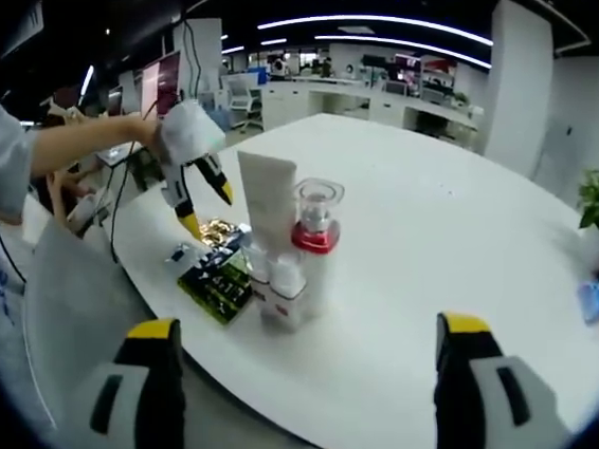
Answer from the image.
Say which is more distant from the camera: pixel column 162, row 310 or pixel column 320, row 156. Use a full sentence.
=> Between pixel column 162, row 310 and pixel column 320, row 156, the object deeper in the scene is pixel column 320, row 156.
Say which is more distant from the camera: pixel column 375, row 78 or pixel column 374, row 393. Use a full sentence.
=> Between pixel column 375, row 78 and pixel column 374, row 393, the object deeper in the scene is pixel column 375, row 78.
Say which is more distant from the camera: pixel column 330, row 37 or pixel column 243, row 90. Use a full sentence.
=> Between pixel column 330, row 37 and pixel column 243, row 90, the object deeper in the scene is pixel column 330, row 37.
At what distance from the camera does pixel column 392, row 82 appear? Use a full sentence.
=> Pixel column 392, row 82 has a depth from the camera of 10.1 ft.
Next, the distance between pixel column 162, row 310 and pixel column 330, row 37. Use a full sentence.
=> Measured point to point, pixel column 162, row 310 and pixel column 330, row 37 are 19.5 ft apart.
